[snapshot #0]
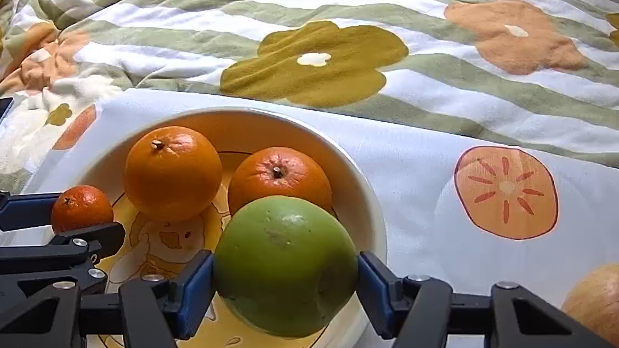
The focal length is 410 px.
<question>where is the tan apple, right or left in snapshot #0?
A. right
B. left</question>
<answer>A</answer>
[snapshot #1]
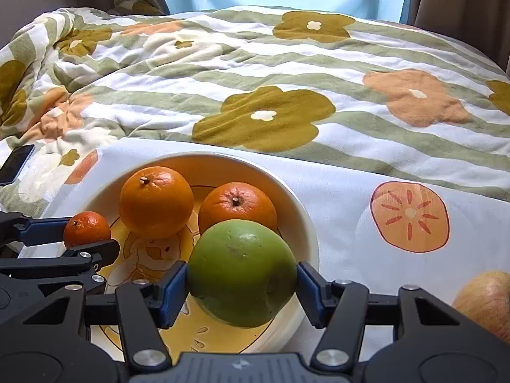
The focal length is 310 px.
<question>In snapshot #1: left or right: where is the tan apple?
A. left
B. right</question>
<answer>B</answer>
